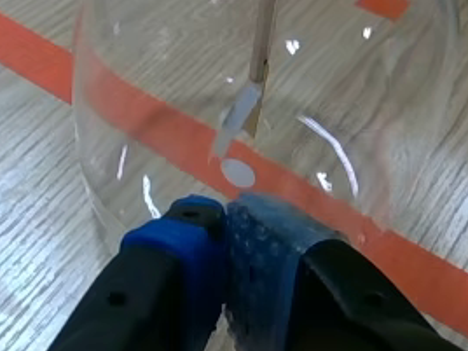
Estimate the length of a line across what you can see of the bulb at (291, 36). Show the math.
Actual size ~ 8.8 cm
Edges: (77, 34), (456, 39)
Size in pixels = sqrt((456 - 77)**2 + (39 - 34)**2) = 379 px
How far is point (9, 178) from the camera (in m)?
0.21
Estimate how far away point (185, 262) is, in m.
0.10
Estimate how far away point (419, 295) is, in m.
0.20
